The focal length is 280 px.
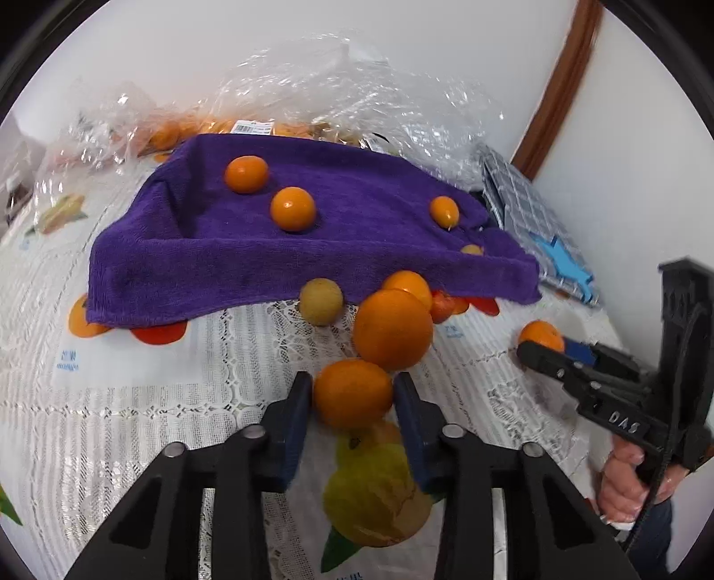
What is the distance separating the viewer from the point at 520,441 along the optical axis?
0.138 meters

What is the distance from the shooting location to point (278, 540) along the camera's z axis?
76 millimetres

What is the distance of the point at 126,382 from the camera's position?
0.094m

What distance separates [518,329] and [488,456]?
0.622ft

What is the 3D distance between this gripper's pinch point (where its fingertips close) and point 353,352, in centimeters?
2.4

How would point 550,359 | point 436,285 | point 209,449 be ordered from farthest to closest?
point 436,285 > point 550,359 > point 209,449

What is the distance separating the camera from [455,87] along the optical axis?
240 mm

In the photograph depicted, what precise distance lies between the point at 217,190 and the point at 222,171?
3.8 cm

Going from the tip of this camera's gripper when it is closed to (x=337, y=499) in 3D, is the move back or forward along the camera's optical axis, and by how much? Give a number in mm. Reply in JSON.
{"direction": "back", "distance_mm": 35}

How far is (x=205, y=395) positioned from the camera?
0.108m

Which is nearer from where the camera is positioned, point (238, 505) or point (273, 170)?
point (238, 505)

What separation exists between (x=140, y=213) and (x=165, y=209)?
1.8cm

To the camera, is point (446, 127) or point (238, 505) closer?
point (238, 505)

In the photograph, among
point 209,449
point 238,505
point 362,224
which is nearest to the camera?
point 238,505

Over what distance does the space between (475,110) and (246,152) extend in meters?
0.307

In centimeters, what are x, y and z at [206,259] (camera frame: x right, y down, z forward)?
(-7.3, -2.5, 12.2)

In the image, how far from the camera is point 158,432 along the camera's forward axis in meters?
0.088

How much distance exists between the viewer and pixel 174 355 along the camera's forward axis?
0.373 ft

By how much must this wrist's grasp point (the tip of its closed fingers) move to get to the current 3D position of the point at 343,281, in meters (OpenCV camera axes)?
(-0.005, -0.051, 0.027)

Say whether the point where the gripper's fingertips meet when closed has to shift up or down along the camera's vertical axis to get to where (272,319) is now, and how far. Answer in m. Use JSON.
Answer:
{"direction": "up", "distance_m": 0.030}

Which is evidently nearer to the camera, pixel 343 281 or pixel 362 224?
pixel 343 281

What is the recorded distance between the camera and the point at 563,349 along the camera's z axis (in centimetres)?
16.2

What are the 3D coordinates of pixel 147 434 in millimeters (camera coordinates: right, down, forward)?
(-89, 54, 85)

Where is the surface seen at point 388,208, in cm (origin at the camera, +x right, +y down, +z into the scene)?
(3.7, -10.6, 27.0)

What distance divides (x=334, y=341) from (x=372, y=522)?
0.318 ft

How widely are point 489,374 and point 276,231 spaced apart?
18.5 cm

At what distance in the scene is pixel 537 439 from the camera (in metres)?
0.141
